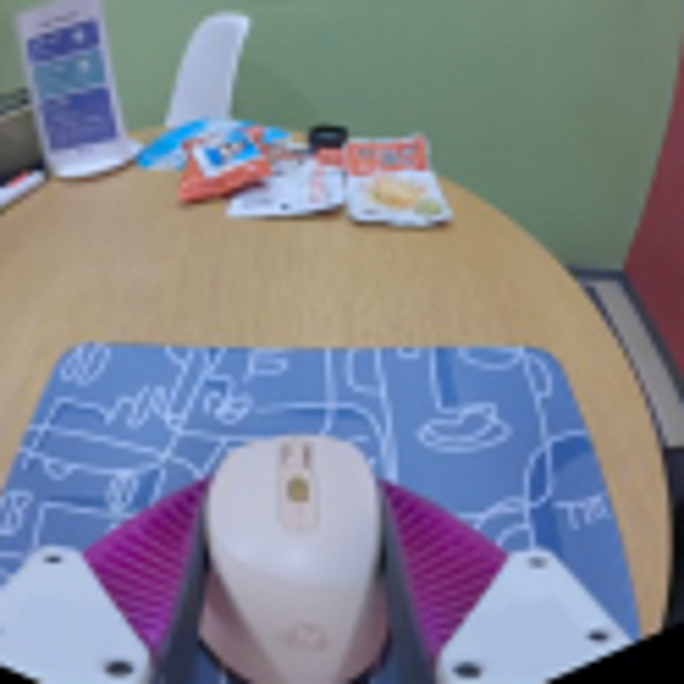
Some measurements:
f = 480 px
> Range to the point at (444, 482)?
Maybe 8.6 inches.
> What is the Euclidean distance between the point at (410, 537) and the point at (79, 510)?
About 6.3 inches apart.
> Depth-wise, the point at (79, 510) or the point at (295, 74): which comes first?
Pretty sure it's the point at (79, 510).
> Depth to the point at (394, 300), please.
It's 12.4 inches away.
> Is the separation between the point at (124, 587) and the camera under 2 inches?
No
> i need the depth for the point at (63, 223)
14.8 inches.
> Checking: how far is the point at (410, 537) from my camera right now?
5.0 inches, roughly.
